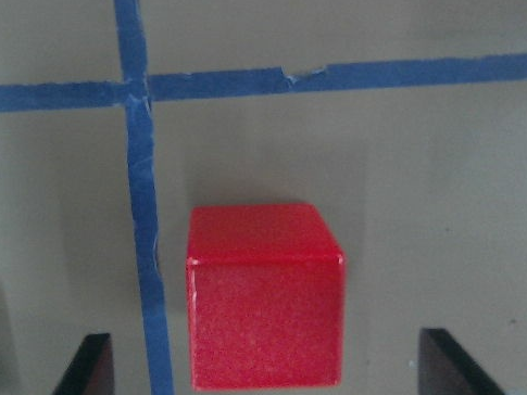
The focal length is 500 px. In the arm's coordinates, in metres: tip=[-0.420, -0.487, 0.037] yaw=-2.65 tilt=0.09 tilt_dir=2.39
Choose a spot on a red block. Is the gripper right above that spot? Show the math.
Red block: pixel (264, 264)
Spot straight below the gripper: (261, 342)
Gap right in the picture ~ 0.000 m
Gap up in the picture ~ 0.027 m
Picture right, in the arm's axes = (cos(yaw), sin(yaw)) = (cos(-2.65), sin(-2.65)) = (-0.882, -0.472)
Picture up, in the arm's axes = (-sin(yaw), cos(yaw)) = (0.472, -0.882)
Move = gap right * picture right + gap up * picture up = 0.000 * (-0.882, -0.472) + 0.027 * (0.472, -0.882) = (0.013, -0.024) m
New position = tip + move = (-0.420, -0.487) + (0.013, -0.024) = (-0.407, -0.511) m
Distance to move = sqrt(0.013**2 + (-0.024)**2) = 0.027 m
Lined up (within 0.02 m)? 0.027 >= 0.02, so no
